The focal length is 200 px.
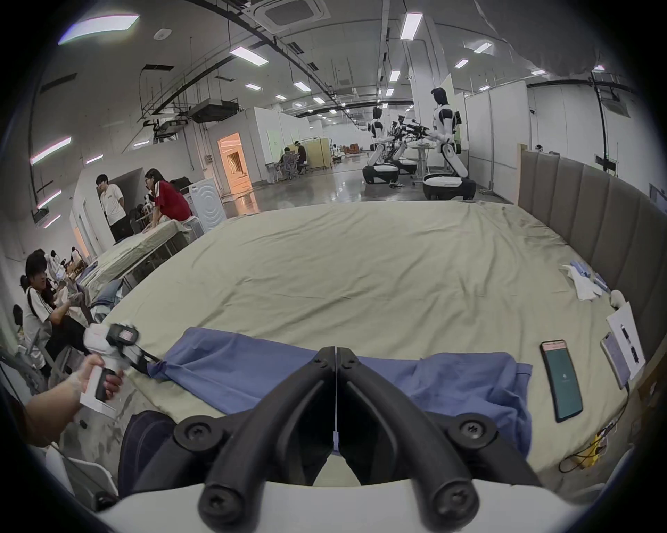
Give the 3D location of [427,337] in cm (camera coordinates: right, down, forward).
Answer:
(16.6, 12.4, 31.2)

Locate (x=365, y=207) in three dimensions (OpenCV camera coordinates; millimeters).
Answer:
(166, -302, 970)

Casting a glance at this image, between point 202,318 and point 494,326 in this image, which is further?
point 202,318

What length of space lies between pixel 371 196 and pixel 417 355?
119.29 inches

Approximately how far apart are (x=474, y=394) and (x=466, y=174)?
2763mm

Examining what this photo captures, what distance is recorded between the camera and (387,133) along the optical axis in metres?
3.152

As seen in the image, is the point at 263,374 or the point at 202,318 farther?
the point at 202,318

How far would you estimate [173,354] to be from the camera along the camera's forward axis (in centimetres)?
31.0

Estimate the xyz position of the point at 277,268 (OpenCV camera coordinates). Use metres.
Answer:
(-0.170, 0.003, 0.585)

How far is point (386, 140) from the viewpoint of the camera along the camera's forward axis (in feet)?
10.306

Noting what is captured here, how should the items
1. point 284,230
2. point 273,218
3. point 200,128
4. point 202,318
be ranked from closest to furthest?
point 202,318 → point 284,230 → point 273,218 → point 200,128

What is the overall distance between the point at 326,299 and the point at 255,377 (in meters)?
0.223

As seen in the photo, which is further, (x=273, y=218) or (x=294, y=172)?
(x=294, y=172)

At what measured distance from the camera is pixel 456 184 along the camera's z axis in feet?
6.599

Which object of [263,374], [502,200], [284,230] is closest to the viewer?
[263,374]

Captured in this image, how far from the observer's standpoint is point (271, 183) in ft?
22.545

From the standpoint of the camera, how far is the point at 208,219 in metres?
2.475

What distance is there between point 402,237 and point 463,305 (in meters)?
0.344

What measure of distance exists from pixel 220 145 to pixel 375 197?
7224 millimetres

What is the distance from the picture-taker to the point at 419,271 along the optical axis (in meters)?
0.471

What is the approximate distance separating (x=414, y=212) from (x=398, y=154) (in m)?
4.559

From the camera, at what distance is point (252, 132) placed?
19.035 feet

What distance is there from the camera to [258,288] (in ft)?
1.660
